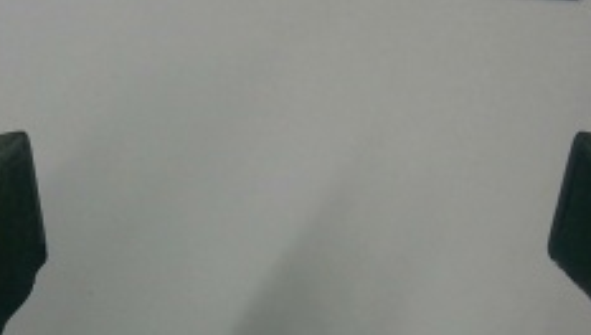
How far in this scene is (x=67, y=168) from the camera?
0.582 feet

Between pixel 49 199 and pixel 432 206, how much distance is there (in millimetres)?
130

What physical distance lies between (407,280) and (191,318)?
0.231 feet

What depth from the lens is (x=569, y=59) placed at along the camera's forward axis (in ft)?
0.82

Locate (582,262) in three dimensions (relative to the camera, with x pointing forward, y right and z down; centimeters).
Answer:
(8.8, 4.4, 1.5)

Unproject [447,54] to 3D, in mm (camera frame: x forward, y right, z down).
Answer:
(239, 64, -48)

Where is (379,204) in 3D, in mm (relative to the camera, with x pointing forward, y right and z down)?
(194, 29, 13)

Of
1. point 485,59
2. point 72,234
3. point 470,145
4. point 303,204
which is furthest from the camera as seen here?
point 485,59

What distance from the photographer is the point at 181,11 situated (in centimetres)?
22.3

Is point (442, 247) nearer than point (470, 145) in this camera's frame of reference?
Yes

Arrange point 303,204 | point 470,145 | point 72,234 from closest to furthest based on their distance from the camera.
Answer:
point 72,234 < point 303,204 < point 470,145

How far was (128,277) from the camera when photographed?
0.536ft

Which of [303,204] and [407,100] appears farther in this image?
[407,100]

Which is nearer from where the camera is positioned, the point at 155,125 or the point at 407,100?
the point at 155,125

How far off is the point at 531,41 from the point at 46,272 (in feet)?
0.72

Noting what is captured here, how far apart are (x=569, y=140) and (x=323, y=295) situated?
0.12 meters

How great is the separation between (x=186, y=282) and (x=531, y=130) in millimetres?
148

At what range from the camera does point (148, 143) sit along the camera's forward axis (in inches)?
7.42

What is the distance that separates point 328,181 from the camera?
7.67 inches

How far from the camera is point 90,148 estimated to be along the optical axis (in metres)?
0.18

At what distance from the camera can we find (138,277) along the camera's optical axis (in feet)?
0.54

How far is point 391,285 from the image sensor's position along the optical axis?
17.9cm
